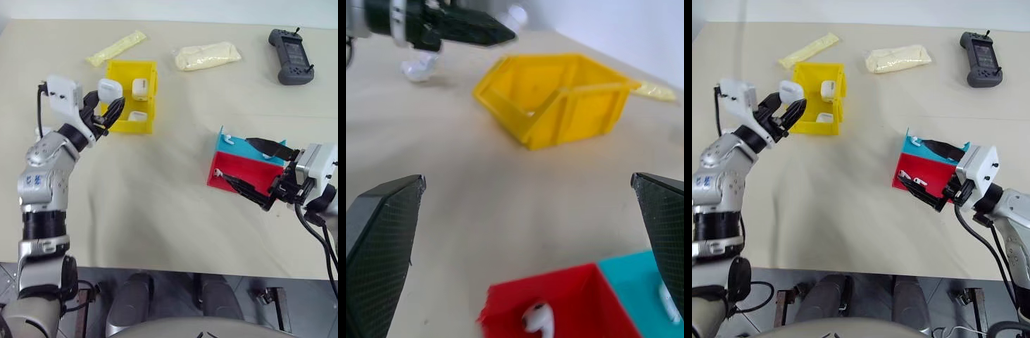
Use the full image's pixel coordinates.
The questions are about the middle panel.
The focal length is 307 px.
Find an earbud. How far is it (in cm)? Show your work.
Position in the image: (537, 320)
Edge pixels: (524, 324), (554, 324)
Size in pixels = 554 − 524 = 30 px
Real size ≈ 1.8 cm
Depth = focal length × real size ÷ size in pixels = 307 × 1.8 ÷ 30 = 18.4 cm
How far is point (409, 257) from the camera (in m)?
0.089
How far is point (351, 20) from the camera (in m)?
0.282
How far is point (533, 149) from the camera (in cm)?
36.5
